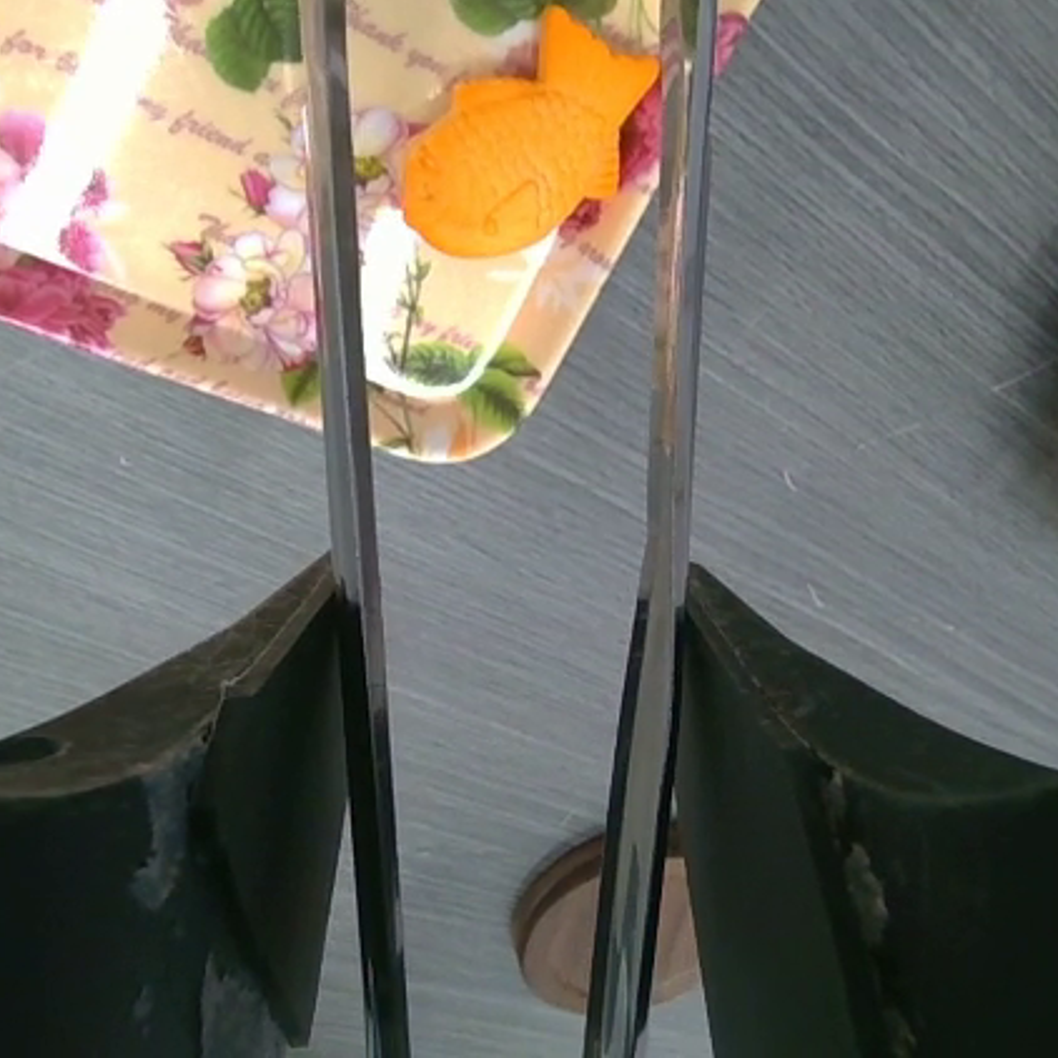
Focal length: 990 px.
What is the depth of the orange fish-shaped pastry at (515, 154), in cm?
21.3
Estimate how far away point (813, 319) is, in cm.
26.7
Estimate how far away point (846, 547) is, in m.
0.309
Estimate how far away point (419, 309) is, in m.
0.236
